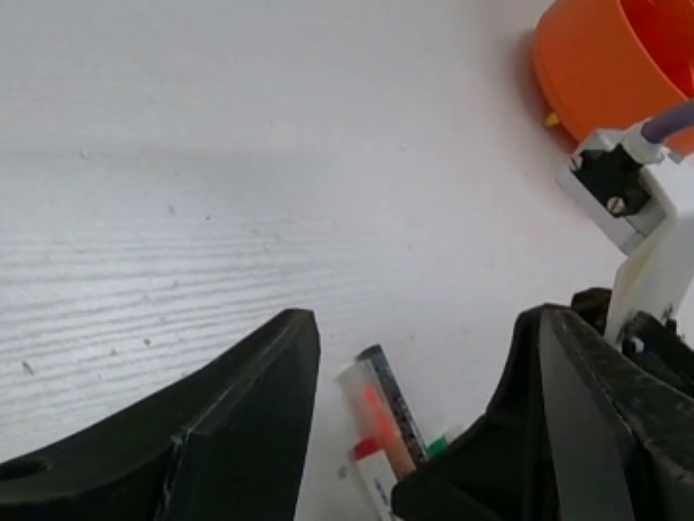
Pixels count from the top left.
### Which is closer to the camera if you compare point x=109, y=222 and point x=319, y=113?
point x=109, y=222

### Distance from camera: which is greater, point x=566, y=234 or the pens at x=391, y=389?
point x=566, y=234

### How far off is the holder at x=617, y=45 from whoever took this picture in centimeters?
44.6 cm

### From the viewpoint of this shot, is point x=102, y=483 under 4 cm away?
no

